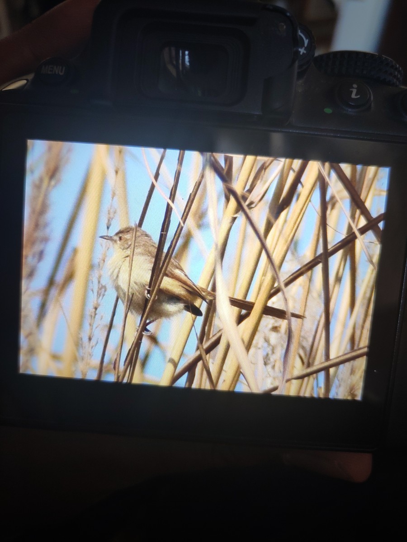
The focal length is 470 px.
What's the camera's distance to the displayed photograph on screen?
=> Roughly 8.5 cm.
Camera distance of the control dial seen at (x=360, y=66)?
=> Roughly 8.6 cm.
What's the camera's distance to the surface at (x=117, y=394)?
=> Roughly 8.9 cm.
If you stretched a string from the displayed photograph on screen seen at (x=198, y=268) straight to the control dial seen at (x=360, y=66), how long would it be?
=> Roughly 4.7 cm.
